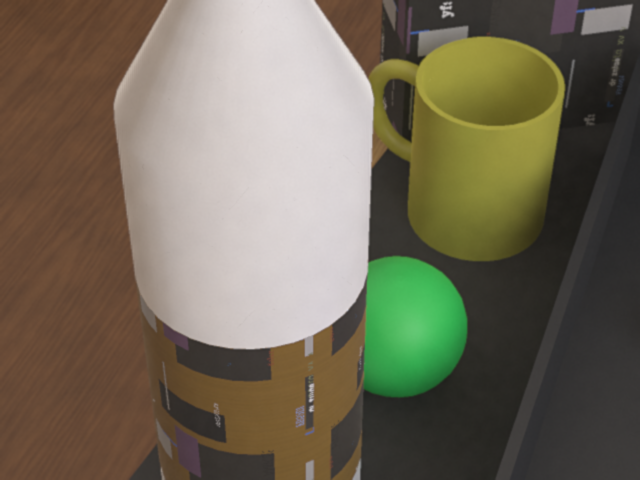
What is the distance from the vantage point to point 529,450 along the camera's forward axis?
0.630 metres

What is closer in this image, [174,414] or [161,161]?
[161,161]

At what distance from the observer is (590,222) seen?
2.180ft

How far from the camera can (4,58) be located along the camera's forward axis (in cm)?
221.0

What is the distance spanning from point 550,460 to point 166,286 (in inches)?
9.55

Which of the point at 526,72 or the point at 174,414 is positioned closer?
the point at 174,414

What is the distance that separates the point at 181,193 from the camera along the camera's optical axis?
456 millimetres

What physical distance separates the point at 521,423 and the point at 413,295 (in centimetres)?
9.1

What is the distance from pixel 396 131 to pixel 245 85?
1.252 feet

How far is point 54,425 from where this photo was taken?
1704mm

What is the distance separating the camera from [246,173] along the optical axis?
0.448m

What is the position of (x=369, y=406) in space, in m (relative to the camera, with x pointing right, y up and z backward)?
(0.024, -0.080, -0.682)

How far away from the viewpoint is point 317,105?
451 millimetres

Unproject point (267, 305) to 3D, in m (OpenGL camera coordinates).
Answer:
(-0.018, -0.023, -0.489)

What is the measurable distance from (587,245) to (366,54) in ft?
5.206

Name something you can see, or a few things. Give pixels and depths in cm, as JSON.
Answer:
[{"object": "mug", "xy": [474, 165], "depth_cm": 70.4}]

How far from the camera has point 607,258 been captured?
74.8 centimetres

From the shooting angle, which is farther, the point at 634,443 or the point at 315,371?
the point at 634,443
